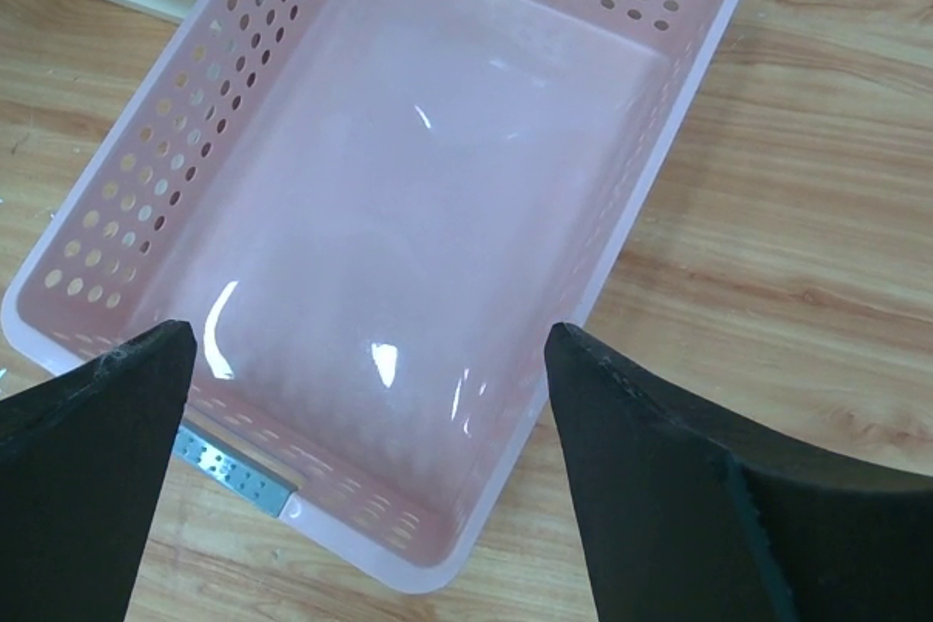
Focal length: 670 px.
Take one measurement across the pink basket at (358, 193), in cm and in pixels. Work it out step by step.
Actual size ≈ 20.8 cm
Edges: (161, 56), (605, 278)
Apparent size = √((605 - 161)² + (278 - 56)²) = 496 px
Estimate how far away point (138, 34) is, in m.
0.394
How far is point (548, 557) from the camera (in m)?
0.301
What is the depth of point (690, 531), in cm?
7.8
